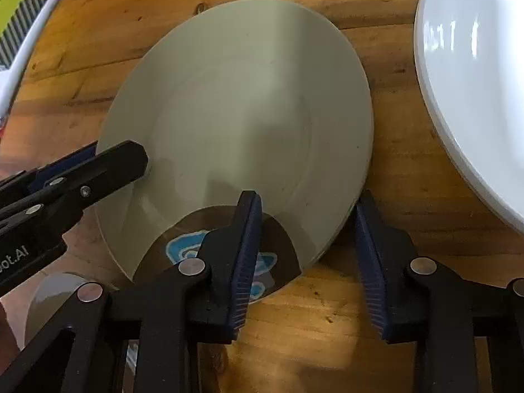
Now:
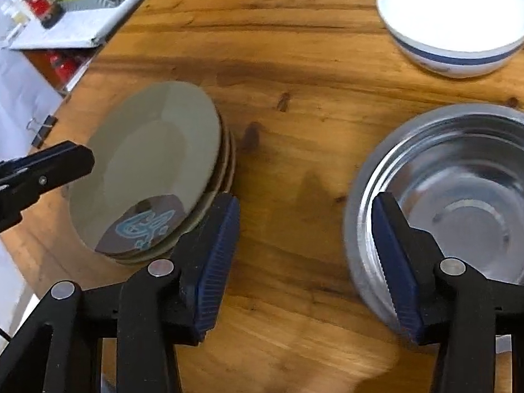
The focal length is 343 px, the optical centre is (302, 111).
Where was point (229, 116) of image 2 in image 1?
hidden
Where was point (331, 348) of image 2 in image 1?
out of view
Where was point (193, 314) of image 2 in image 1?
on the gripper
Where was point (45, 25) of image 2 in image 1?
out of view
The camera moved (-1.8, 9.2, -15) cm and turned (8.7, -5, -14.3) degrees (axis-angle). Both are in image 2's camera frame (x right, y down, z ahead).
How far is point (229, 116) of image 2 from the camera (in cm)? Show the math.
Same point in image 1: hidden, so can't triangulate
Depth ≈ 27.9 cm
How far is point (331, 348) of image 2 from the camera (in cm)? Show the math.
Same point in image 1: out of view, so can't triangulate
Depth ≈ 15.2 cm
